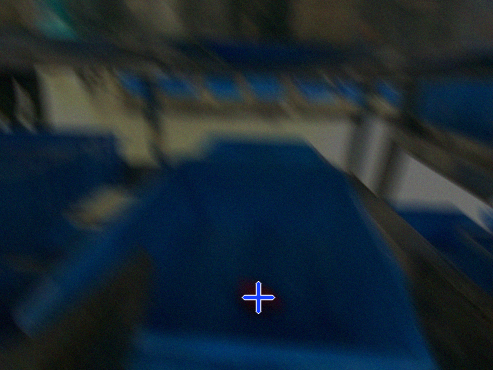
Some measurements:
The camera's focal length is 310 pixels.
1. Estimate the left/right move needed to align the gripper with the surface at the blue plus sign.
Left 0.1 cm
